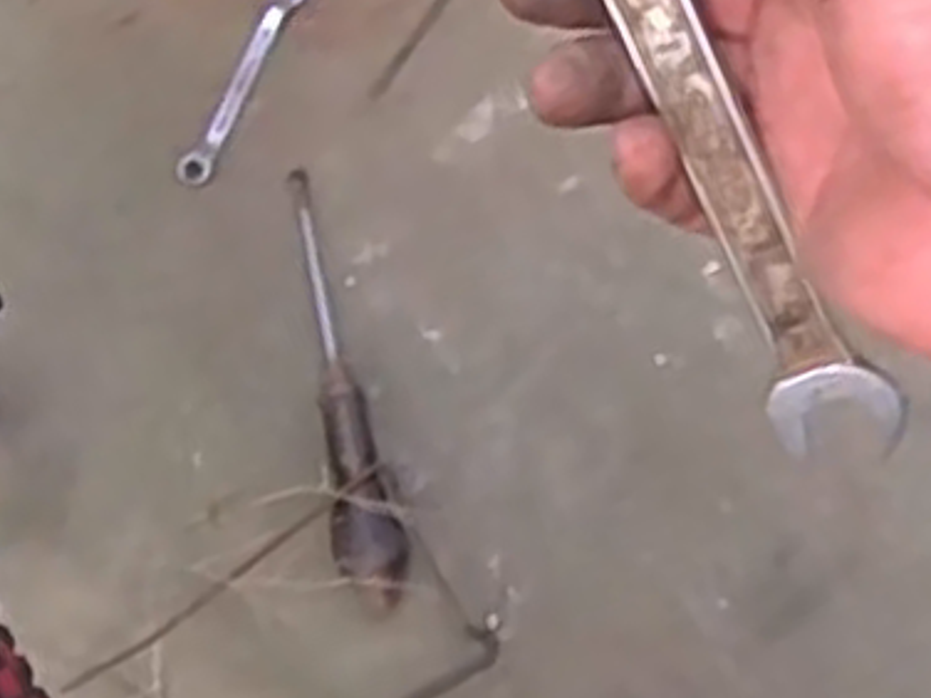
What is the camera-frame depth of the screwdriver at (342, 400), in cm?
82.6
